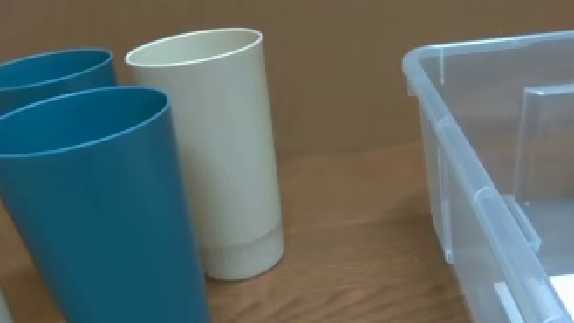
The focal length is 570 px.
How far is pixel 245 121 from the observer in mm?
373

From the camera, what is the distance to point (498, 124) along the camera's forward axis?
440 millimetres

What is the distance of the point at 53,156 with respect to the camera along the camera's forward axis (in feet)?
0.78

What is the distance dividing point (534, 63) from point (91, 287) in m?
0.34

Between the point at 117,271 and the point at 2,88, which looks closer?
the point at 117,271

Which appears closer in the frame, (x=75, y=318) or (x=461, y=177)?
(x=461, y=177)

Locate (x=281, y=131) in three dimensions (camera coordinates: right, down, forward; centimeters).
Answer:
(-0.4, -3.1, 62.0)

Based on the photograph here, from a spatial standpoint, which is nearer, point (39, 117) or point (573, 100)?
point (39, 117)

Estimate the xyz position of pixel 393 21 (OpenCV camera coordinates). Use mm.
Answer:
(106, -137, 569)

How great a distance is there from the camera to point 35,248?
268 millimetres

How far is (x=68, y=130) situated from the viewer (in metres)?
0.32

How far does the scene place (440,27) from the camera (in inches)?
22.42

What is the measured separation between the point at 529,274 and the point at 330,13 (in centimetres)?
43.6

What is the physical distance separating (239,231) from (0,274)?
22.5 cm

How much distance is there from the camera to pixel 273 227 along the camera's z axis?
16.62 inches

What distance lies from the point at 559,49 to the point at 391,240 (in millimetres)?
191

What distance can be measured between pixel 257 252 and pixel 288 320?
0.209ft

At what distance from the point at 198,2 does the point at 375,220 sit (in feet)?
0.89

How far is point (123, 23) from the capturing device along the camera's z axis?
1.898 feet

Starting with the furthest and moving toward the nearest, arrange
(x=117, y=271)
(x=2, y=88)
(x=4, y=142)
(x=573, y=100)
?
(x=573, y=100)
(x=2, y=88)
(x=4, y=142)
(x=117, y=271)

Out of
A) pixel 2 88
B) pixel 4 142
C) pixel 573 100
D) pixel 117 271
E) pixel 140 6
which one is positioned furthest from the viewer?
pixel 140 6

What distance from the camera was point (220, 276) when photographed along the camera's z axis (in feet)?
1.39

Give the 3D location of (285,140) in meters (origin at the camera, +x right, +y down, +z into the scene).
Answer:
(0.000, -0.021, 0.624)
